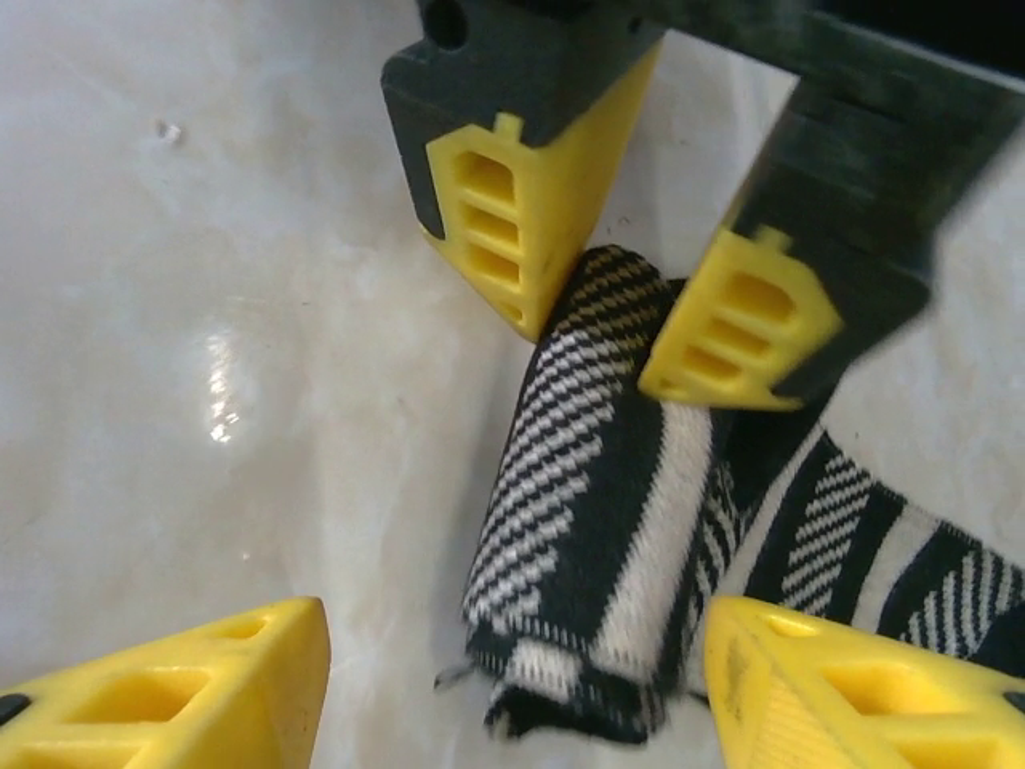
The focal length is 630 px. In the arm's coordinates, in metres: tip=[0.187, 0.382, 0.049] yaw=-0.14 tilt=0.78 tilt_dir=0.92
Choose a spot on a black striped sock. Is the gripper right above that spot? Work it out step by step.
Black striped sock: at (593, 529)
Spot straight below the gripper: (477, 617)
Offset right in the picture ≈ 0.017 m
Offset up in the picture ≈ 0.015 m
Picture right, in the arm's axes = (cos(yaw), sin(yaw)) = (cos(-0.14), sin(-0.14)) = (0.990, -0.140)
Picture up, in the arm's axes = (-sin(yaw), cos(yaw)) = (0.140, 0.990)
Move = offset right * picture right + offset up * picture up = 0.017 * (0.990, -0.140) + 0.015 * (0.140, 0.990) = (0.019, 0.012) m
Target = tip + move = (0.187, 0.382) + (0.019, 0.012) = (0.206, 0.394) m
Length of the move = sqrt(0.019^2 + 0.012^2) = 0.022 m
Lined up (within 0.02 m)? 0.022 >= 0.02, so no
